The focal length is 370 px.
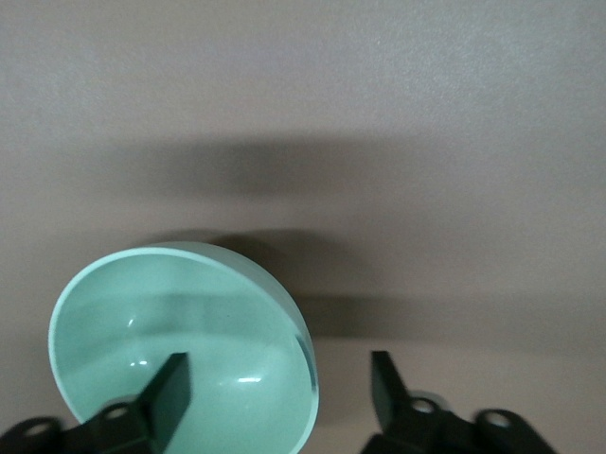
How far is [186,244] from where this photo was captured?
6.90 inches

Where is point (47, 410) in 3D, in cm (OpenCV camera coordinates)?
(-18.8, 13.3, 26.6)

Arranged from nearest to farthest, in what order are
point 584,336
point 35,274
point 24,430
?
point 24,430 → point 584,336 → point 35,274

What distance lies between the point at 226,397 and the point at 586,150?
0.749 ft

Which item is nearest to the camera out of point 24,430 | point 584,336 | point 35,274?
point 24,430

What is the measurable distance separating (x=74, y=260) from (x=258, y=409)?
14.4 cm

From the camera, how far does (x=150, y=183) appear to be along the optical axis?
0.20 metres

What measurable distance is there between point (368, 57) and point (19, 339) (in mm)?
287

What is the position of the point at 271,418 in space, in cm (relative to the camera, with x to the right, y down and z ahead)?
(-1.9, 10.5, 20.0)

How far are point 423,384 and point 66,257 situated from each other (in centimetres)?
23.1

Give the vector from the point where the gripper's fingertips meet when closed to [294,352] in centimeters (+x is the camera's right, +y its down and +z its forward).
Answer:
(0.5, 0.9, 3.9)

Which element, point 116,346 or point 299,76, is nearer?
point 299,76

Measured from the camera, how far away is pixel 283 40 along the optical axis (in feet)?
0.57

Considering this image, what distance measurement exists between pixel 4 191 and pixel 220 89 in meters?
0.15

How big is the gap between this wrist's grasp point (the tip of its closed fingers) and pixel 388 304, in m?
0.07

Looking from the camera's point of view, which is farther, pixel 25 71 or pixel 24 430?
pixel 25 71

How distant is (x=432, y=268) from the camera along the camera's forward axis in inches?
7.63

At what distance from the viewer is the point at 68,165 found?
209 millimetres

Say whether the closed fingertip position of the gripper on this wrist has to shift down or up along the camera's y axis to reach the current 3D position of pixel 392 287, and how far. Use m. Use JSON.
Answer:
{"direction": "up", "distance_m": 0.028}

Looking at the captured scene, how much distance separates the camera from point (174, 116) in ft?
0.63

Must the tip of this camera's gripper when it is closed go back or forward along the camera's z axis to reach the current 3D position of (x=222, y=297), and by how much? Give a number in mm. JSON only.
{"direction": "forward", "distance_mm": 47}

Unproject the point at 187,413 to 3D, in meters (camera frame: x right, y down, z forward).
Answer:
(-0.068, 0.107, 0.210)

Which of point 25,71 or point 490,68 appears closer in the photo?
point 490,68

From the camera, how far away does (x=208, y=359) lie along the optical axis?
22.0 centimetres

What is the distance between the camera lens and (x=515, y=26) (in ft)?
0.52

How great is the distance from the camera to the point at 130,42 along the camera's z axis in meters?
0.18

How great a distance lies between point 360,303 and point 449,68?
127 millimetres
